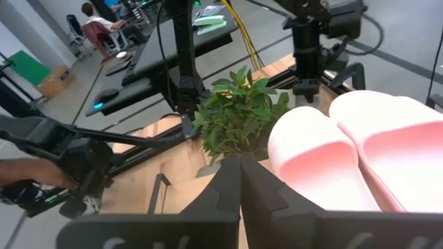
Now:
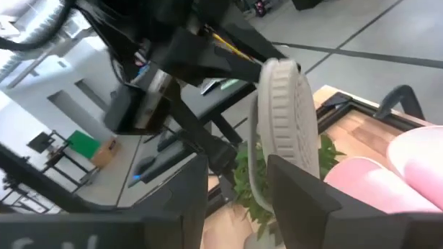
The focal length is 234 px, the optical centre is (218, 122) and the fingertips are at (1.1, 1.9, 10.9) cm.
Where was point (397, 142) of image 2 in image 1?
[335, 102]
